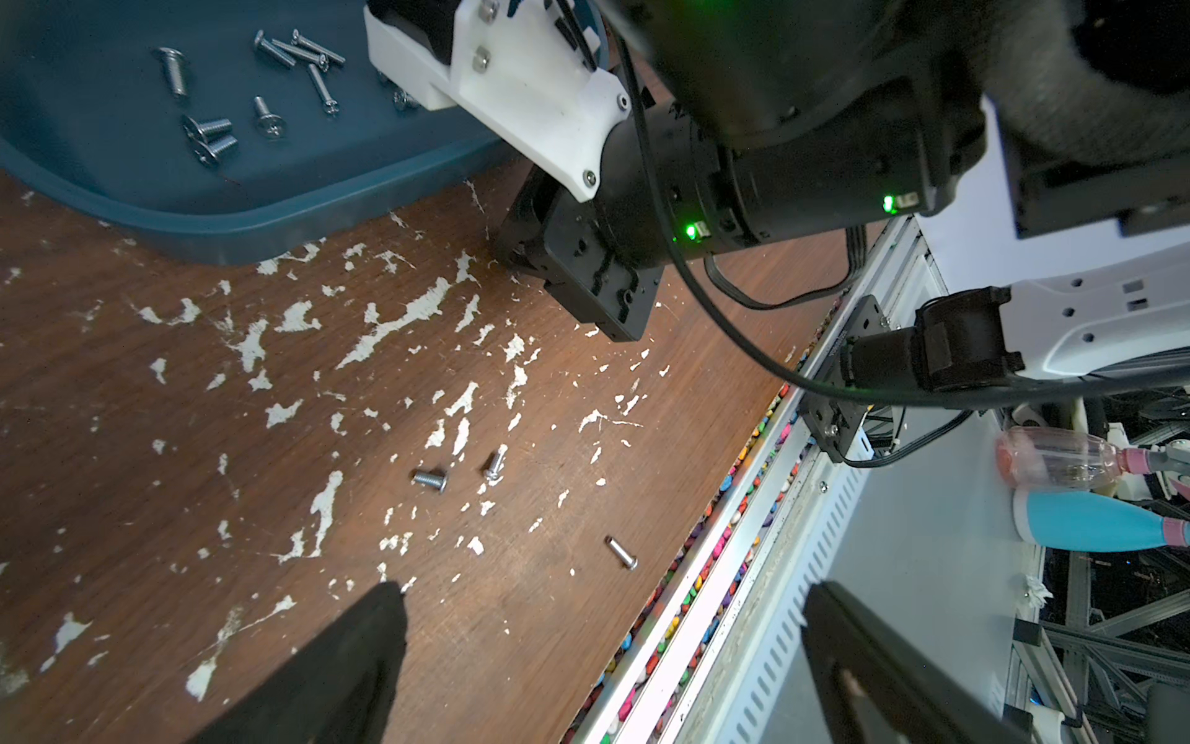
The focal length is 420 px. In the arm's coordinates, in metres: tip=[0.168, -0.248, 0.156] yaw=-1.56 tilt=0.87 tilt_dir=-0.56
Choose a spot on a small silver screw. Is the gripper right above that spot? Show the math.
Small silver screw: at (316, 75)
Spot straight below the gripper: (449, 530)
Gap right in the image ≈ -0.082 m
Gap up in the image ≈ 0.206 m
Image right, in the arm's axes = (cos(yaw), sin(yaw)) = (cos(-1.56), sin(-1.56)) = (0.011, -1.000)
Image up, in the arm's axes = (-sin(yaw), cos(yaw)) = (1.000, 0.011)
Move = gap right × image right + gap up × image up = -0.082 × (0.011, -1.000) + 0.206 × (1.000, 0.011) = (0.205, 0.084) m
Target = tip + move = (0.168, -0.248) + (0.205, 0.084) = (0.373, -0.164) m
Distance to move = √(0.205² + 0.084²) = 0.222 m
Lined up (within 0.02 m)? 0.222 ≥ 0.02, so no
